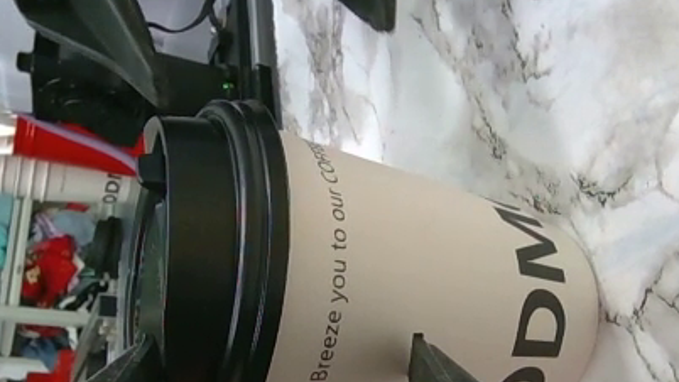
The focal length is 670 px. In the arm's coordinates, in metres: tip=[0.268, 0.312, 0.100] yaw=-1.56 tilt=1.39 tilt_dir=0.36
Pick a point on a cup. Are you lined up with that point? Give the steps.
Cup: pixel (294, 259)
Going straight down, the gripper lands at: (551, 380)
Error right in the image: about 0.022 m (measured parallel to the ground, though from here the point appears left of the landing spot)
Error up in the image: about 0.016 m
Image right, in the arm's axes = (cos(yaw), sin(yaw)) = (cos(-1.56), sin(-1.56)) = (0.011, -1.000)
Image up, in the arm's axes = (-sin(yaw), cos(yaw)) = (1.000, 0.011)
Move = error right * image right + error up * image up = 0.022 * (0.011, -1.000) + 0.016 * (1.000, 0.011) = (0.016, -0.022) m
Goal = tip + move = (0.268, 0.312) + (0.016, -0.022) = (0.284, 0.290) m
Length of the move = sqrt(0.016^2 + (-0.022)^2) = 0.027 m
Lined up (within 0.02 m)? 0.027 >= 0.02, so no
